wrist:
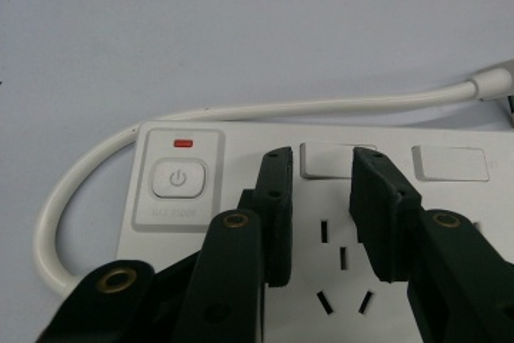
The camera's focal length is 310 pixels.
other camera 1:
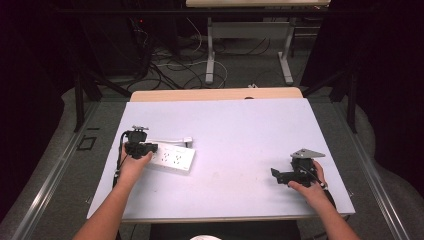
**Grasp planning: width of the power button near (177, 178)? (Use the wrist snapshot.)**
0.7 inches

